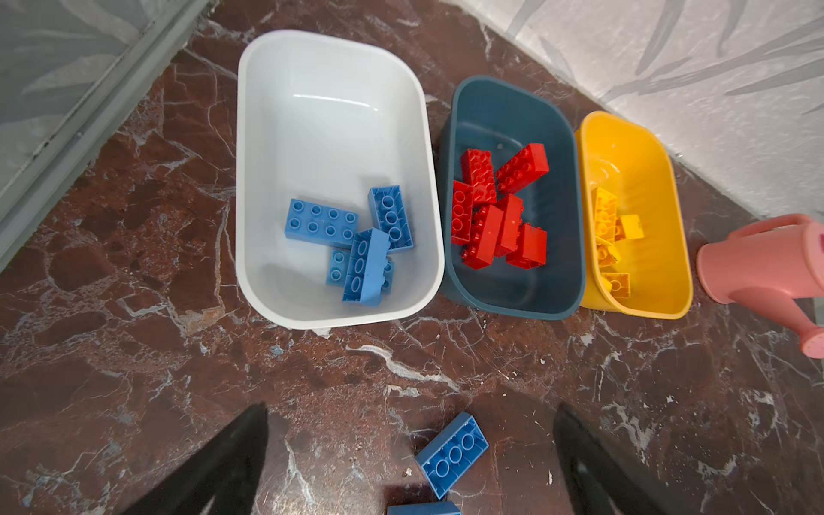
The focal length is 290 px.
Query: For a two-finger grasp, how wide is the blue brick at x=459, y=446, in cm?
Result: Around 4.0 centimeters
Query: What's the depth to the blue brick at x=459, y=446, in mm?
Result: Around 272 millimeters
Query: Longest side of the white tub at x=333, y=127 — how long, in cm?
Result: Around 24.6 centimeters
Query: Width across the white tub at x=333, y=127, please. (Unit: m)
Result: Around 0.162 meters
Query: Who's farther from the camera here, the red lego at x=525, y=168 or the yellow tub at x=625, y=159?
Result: The yellow tub
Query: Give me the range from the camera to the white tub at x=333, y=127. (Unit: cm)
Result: Around 31.6 centimeters
